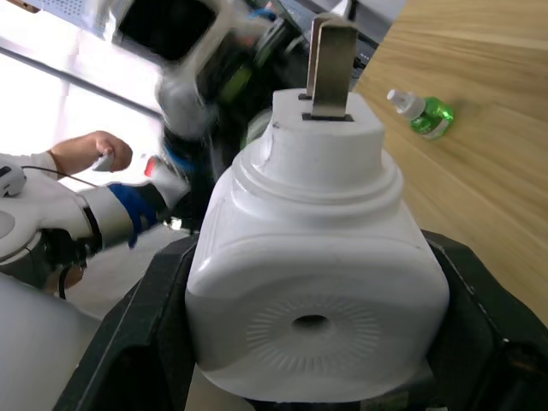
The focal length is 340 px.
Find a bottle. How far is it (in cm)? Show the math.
Pixel: (421, 114)
Opposite edges: (390, 91), (447, 129)
Size in the image = sqrt((447 - 390)^2 + (129 - 91)^2) = 69 px
Real size ≈ 8.1 cm
Depth = focal length * real size / size in the image = 340 * 8.1 / 69 = 39.9 cm
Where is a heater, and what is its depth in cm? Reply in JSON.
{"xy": [317, 283], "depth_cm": 6.4}
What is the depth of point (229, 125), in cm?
19.0
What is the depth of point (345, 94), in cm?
6.7
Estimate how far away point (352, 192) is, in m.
0.065
